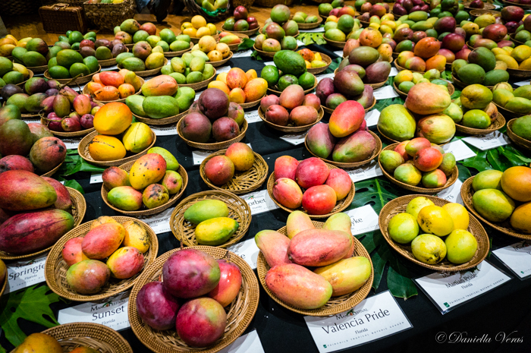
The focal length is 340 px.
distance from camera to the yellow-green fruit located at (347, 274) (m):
0.77
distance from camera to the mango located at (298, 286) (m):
0.73
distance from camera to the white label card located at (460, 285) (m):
0.86
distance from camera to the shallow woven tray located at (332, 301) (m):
0.79
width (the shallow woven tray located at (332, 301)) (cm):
26
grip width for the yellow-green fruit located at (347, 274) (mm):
79
